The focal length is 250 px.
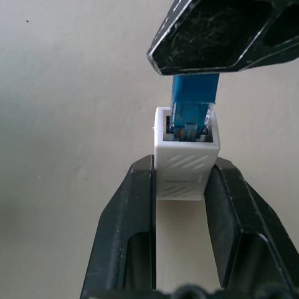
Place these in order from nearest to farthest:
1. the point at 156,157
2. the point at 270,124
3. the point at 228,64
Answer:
the point at 228,64 < the point at 156,157 < the point at 270,124

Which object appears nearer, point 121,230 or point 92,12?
point 121,230

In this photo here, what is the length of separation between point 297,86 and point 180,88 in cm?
7.9

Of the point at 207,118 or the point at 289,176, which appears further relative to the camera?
the point at 289,176

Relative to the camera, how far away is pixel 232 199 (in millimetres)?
68

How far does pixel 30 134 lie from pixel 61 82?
0.027m

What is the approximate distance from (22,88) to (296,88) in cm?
12.7

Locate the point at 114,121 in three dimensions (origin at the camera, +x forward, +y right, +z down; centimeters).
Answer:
(10.6, -1.5, -1.2)

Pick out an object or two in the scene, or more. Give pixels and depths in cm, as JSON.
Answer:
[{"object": "white coupler", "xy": [184, 167], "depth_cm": 8.3}]

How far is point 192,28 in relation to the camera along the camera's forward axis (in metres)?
0.054

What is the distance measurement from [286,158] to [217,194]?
0.147 feet

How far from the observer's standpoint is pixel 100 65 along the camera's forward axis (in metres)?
0.114

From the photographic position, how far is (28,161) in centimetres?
9.9

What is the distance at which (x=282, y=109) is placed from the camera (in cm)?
11.1

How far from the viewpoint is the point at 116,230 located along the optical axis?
0.062 meters

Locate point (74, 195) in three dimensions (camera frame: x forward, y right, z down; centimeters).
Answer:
(9.6, -2.9, 1.8)

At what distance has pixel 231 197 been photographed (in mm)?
68

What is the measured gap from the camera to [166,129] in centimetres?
8.2
